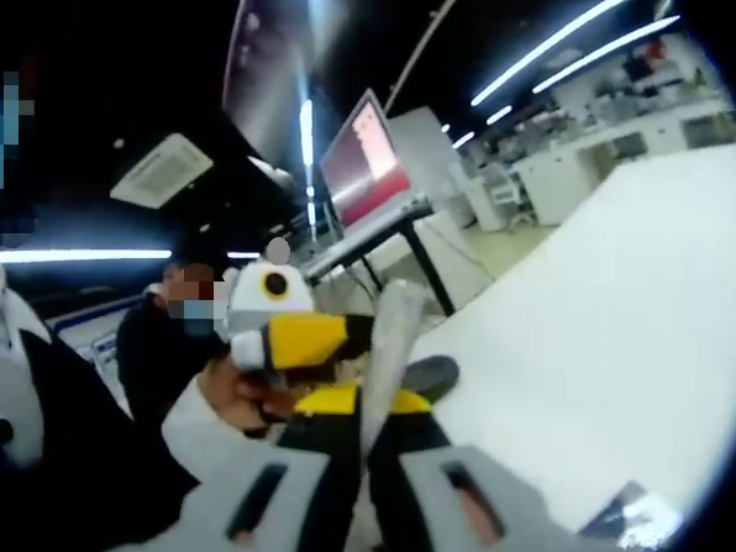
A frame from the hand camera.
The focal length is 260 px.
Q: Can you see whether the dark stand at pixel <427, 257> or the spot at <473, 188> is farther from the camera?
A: The spot at <473, 188>.
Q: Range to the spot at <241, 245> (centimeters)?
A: Approximately 453.1 cm.
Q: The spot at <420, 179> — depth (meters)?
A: Maybe 4.138 m.
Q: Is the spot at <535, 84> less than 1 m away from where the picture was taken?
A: No
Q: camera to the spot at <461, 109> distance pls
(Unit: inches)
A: The depth is 157.9 in.
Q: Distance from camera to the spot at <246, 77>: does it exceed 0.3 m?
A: Yes
